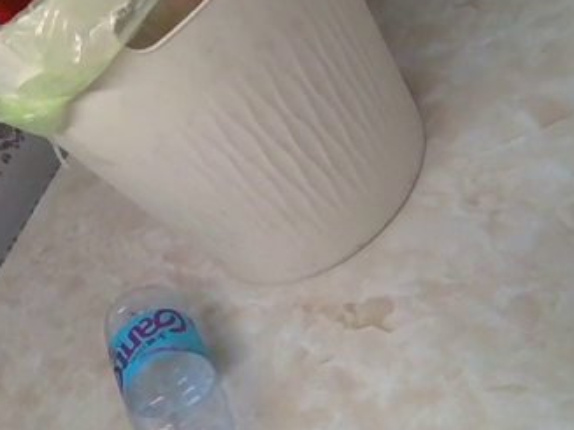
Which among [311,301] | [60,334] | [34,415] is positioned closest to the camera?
[311,301]

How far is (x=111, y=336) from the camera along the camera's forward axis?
0.525 metres

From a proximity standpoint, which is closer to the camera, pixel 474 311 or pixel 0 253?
pixel 474 311

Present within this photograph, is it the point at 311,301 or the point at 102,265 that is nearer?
the point at 311,301

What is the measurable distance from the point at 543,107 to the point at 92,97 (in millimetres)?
330

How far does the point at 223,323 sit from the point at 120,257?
0.181m

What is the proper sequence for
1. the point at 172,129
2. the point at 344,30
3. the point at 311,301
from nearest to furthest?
the point at 172,129, the point at 344,30, the point at 311,301

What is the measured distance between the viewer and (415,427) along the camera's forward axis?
0.434 m

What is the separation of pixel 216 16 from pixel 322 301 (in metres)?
0.243

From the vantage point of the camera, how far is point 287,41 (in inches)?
15.92

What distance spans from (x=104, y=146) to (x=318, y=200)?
153 mm

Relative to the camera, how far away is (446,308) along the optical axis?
1.545 feet

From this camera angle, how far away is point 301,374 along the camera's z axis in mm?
500

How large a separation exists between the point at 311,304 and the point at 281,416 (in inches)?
3.50

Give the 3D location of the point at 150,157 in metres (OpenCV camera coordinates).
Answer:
(-0.084, -0.036, 0.419)

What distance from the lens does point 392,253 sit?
1.706ft

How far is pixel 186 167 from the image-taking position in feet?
1.403

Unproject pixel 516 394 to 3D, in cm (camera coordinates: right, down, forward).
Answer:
(13.2, 10.4, 41.4)

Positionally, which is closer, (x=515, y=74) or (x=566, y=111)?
(x=566, y=111)

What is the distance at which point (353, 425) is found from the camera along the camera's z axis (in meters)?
0.456

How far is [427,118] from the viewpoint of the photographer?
0.580 metres

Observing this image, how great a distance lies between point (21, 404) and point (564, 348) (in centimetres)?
48.5

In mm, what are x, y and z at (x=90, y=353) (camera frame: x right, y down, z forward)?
(-185, 130, 633)
